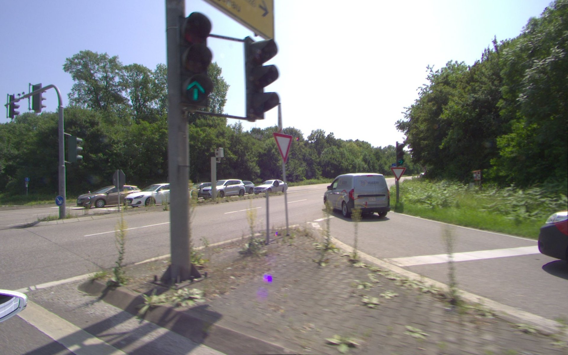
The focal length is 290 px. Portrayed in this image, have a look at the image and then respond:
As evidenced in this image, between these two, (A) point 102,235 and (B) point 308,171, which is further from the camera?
(B) point 308,171

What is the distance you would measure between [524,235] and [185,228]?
363 inches

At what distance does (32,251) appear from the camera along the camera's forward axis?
21.7 ft

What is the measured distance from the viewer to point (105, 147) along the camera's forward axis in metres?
37.8

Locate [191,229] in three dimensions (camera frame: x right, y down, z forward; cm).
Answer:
(-134, 64, 421)

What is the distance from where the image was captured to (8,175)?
39.4 metres

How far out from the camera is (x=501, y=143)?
1574 centimetres

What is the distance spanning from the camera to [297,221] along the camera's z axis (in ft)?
36.2

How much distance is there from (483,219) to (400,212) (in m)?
3.96

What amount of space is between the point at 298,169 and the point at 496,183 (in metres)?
50.0

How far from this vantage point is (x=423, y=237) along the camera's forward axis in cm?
786

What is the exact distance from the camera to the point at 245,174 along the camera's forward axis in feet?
162

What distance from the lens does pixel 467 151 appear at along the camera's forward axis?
21.9 metres

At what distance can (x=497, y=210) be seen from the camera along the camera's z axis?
11.7 m

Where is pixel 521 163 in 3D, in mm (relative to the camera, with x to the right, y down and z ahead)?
(11444, -907, 14027)

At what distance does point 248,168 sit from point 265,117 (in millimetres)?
43769

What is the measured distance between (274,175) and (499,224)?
183 ft

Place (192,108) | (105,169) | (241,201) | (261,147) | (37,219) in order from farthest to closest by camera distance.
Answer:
(261,147)
(105,169)
(241,201)
(37,219)
(192,108)

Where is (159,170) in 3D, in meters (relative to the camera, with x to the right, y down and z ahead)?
(-16.67, -1.62, 38.90)

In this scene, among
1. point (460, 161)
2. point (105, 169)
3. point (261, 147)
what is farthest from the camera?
point (261, 147)

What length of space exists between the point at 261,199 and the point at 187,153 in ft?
59.0

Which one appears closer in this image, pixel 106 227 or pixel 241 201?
pixel 106 227

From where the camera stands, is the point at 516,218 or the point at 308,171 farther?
the point at 308,171
